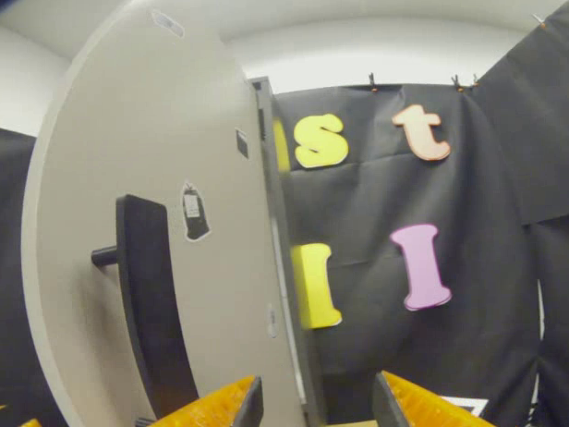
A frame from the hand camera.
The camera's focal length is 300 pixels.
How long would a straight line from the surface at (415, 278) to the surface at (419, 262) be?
5.5 centimetres

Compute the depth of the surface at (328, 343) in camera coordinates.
78.7 centimetres

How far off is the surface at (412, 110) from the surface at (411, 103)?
4.6 centimetres

